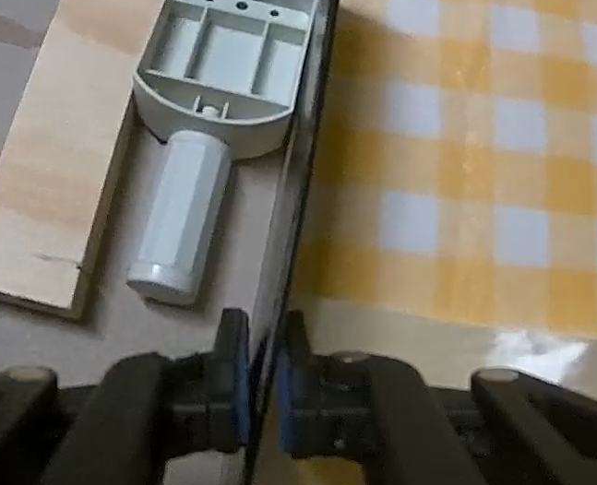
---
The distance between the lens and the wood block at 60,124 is 19.0cm.
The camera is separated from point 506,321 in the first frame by 20.9cm.
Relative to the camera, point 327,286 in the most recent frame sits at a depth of 20.6cm.
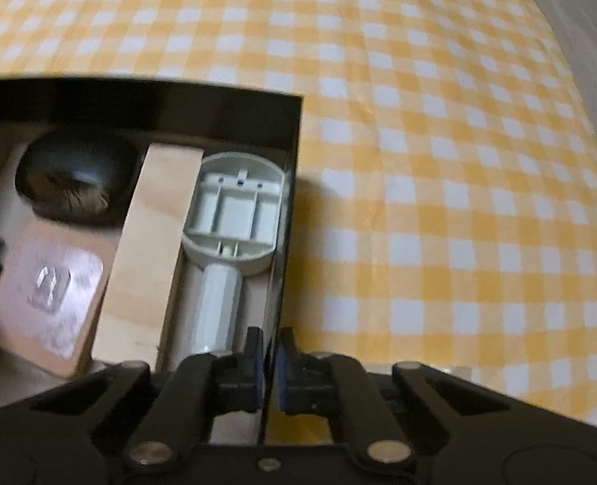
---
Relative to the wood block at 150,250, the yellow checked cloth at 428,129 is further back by 7.7cm.
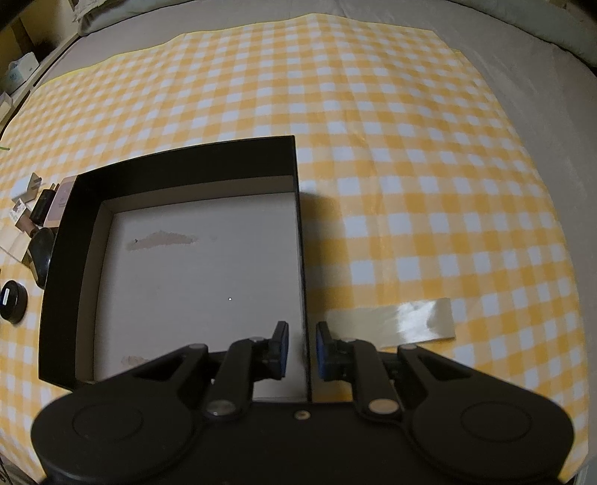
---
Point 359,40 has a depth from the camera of 34.2cm.
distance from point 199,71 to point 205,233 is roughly 29.4cm
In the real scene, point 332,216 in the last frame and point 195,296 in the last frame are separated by 13.0cm, point to point.
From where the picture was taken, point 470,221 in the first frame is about 21.6cm away.
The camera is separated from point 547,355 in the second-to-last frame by 22.5cm.
